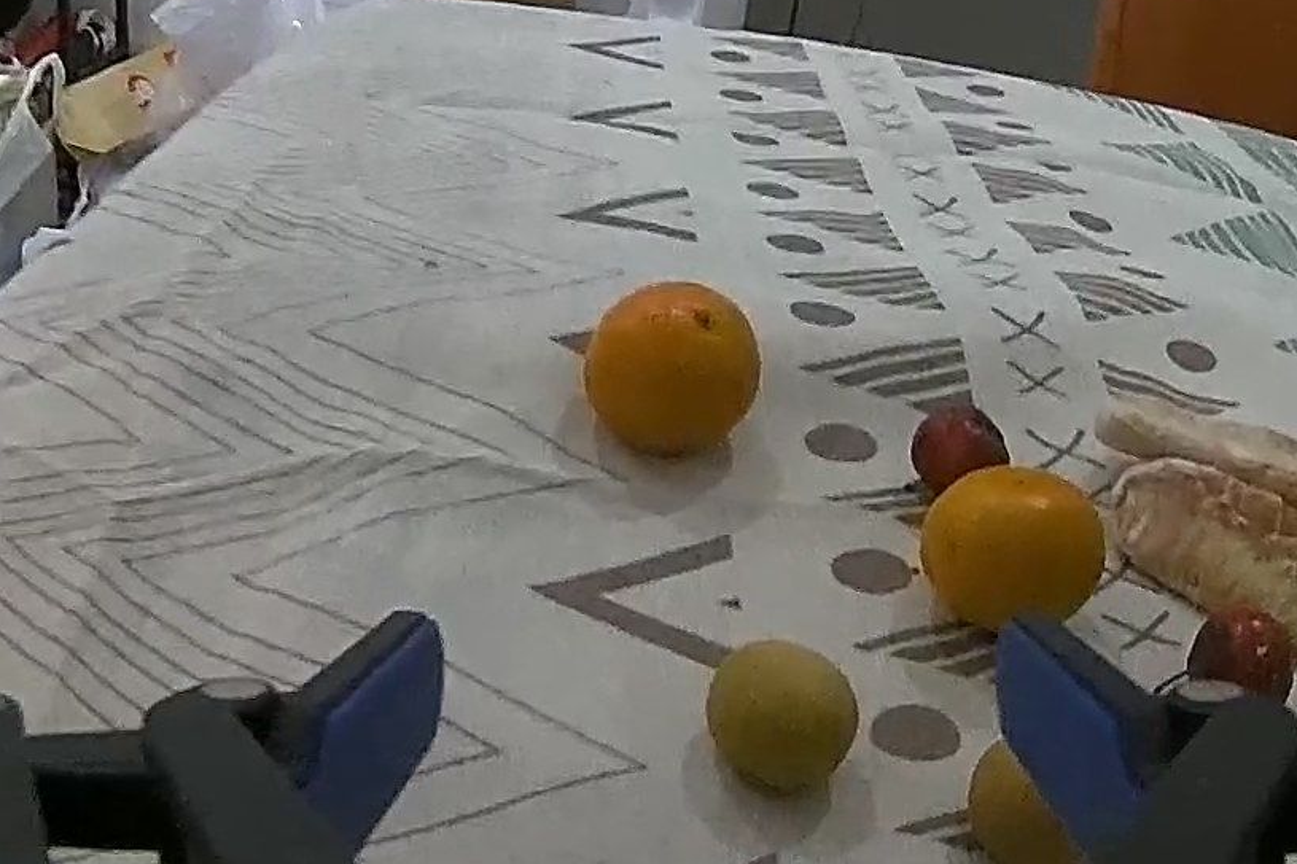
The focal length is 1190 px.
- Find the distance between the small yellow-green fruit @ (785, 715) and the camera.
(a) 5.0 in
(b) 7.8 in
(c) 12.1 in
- b
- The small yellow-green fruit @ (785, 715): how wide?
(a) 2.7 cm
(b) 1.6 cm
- a
